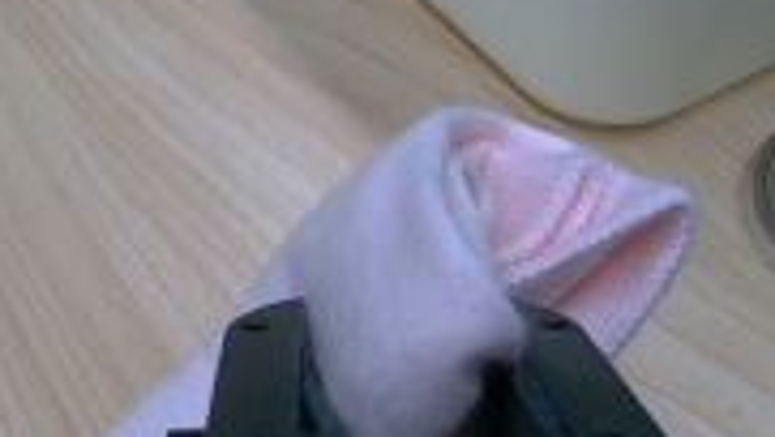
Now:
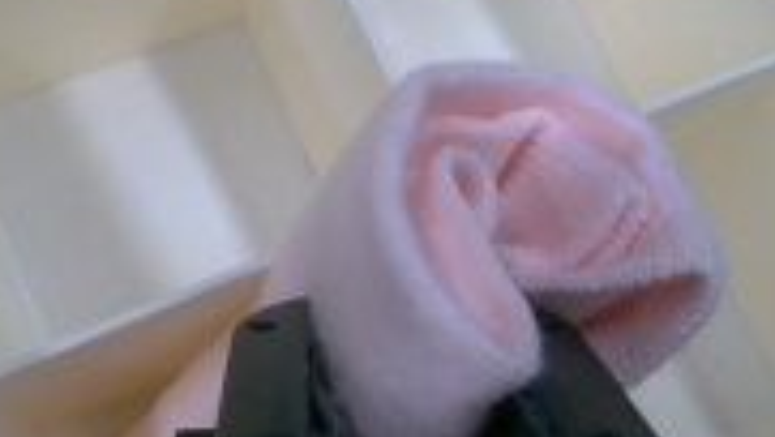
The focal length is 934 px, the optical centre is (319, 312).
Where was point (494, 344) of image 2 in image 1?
moved
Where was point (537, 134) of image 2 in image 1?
moved
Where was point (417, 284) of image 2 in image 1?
moved
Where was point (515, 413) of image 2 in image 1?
on the gripper
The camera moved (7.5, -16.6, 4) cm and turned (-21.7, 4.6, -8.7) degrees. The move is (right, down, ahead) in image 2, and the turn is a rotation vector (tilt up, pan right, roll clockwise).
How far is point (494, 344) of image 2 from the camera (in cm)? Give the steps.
In image 1: it moved, so can't triangulate
Depth by eye ~ 8.2 cm
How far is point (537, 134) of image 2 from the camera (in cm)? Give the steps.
In image 1: it moved, so can't triangulate
Depth by eye ~ 8.9 cm
